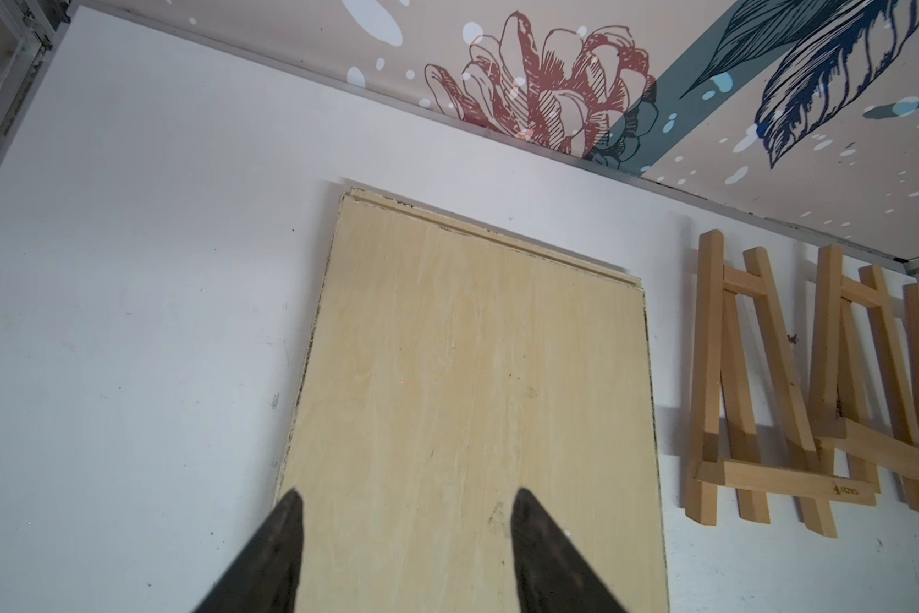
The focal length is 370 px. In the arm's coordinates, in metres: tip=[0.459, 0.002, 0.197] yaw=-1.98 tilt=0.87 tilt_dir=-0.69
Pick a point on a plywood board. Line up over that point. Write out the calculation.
Plywood board: pixel (475, 387)
Spot straight below the gripper: (328, 468)
Gap right in the image ≈ 0.106 m
Gap up in the image ≈ 0.052 m
Image right, in the arm's axes = (cos(yaw), sin(yaw)) = (cos(-1.98), sin(-1.98)) = (-0.398, -0.917)
Image up, in the arm's axes = (-sin(yaw), cos(yaw)) = (0.917, -0.398)
Move = gap right × image right + gap up × image up = 0.106 × (-0.398, -0.917) + 0.052 × (0.917, -0.398) = (0.005, -0.118) m
Target = tip + move = (0.459, 0.002) + (0.005, -0.118) = (0.464, -0.116) m
Length of the move = √(0.005² + (-0.118)²) = 0.118 m
Lined up already (within 0.02 m)? 0.118 ≥ 0.02, so no
